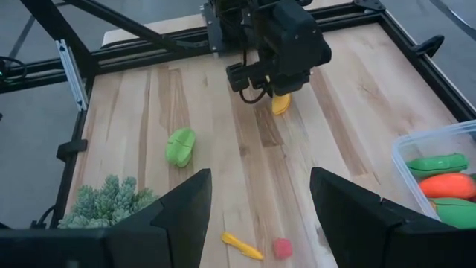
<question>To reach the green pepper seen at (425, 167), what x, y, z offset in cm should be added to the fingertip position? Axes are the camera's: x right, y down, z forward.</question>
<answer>(27.9, 3.0, 26.3)</answer>
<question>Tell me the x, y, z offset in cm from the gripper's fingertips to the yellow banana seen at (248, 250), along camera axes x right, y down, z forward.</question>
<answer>(0.3, 14.9, 24.3)</answer>
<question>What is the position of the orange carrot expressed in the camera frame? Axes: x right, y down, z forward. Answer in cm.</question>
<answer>(30.4, 7.1, 34.5)</answer>
